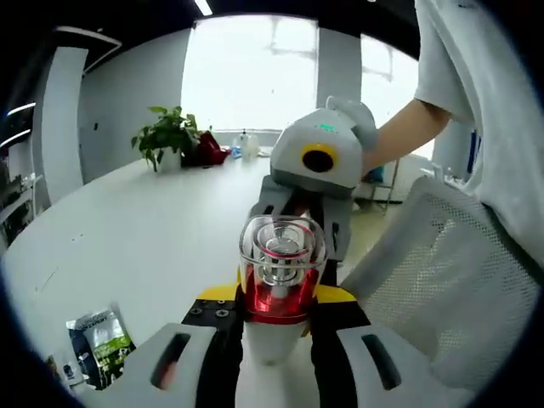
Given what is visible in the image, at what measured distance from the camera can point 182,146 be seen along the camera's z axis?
29.83 inches

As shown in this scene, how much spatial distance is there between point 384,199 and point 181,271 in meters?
3.107

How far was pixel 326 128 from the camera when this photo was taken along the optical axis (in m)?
0.116

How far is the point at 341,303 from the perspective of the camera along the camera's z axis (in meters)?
0.078

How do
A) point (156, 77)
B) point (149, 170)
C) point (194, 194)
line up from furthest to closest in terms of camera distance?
point (156, 77)
point (149, 170)
point (194, 194)

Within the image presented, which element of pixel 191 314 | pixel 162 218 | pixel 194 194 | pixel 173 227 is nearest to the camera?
pixel 191 314

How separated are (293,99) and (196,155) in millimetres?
1745

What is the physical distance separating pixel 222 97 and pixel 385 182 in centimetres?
260.8

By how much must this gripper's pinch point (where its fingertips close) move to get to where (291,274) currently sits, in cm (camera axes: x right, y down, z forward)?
(0.9, -2.0, -5.1)

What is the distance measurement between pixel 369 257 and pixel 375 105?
2.726 metres

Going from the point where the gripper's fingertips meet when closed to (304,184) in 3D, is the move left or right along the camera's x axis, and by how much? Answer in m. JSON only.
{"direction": "right", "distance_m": 0.028}

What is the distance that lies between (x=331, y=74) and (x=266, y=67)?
85.7 cm

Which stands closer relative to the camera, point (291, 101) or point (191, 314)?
point (191, 314)

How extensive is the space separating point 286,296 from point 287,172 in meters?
0.099

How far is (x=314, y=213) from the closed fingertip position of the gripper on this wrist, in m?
0.078

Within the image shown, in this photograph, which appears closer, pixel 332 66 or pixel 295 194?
pixel 295 194

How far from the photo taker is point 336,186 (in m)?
0.146

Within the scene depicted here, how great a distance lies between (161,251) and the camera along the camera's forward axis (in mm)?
285

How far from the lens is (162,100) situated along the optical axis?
1830 millimetres

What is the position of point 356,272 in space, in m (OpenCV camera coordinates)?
(0.115, 0.097, 0.225)

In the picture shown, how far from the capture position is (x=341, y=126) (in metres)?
0.120

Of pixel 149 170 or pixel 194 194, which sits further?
pixel 149 170

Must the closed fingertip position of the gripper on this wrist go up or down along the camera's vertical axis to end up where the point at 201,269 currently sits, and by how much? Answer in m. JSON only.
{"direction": "down", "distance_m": 0.055}

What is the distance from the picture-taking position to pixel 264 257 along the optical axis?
0.074 metres

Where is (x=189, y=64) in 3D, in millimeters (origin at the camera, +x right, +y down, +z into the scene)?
(-1188, -1922, 1700)

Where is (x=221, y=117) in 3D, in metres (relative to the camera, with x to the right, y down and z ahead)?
(-0.710, -1.132, 2.096)

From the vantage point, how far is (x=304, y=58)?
5.905 feet
